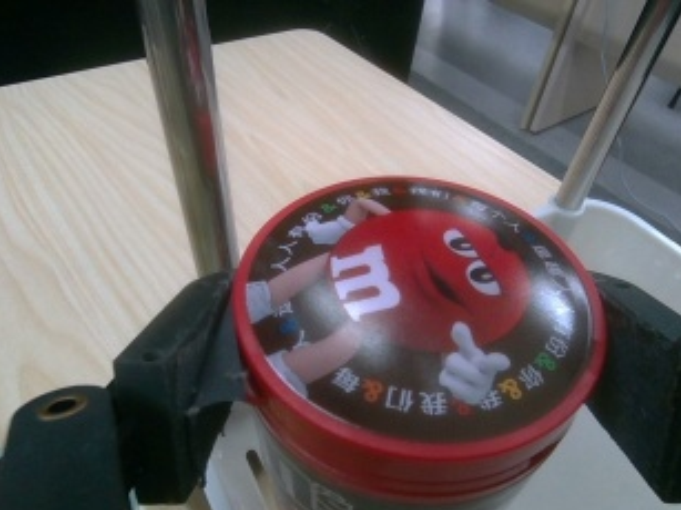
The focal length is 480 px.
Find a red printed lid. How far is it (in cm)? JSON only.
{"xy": [418, 315], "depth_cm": 7.7}
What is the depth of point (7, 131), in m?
0.341
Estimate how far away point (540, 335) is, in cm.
7.6
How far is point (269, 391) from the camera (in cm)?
6.9
